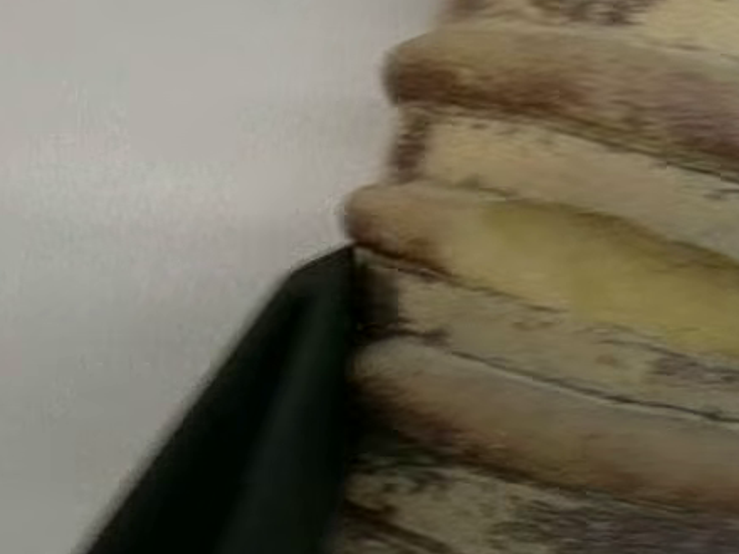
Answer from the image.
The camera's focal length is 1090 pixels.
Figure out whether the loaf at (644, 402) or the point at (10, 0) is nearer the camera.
The loaf at (644, 402) sits closer.
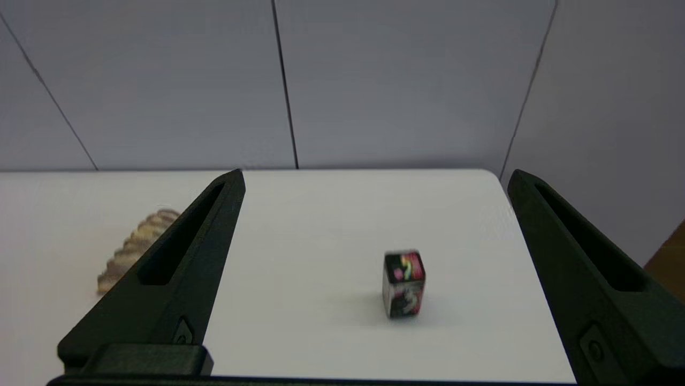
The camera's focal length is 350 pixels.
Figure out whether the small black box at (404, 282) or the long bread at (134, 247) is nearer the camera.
The small black box sits closer.
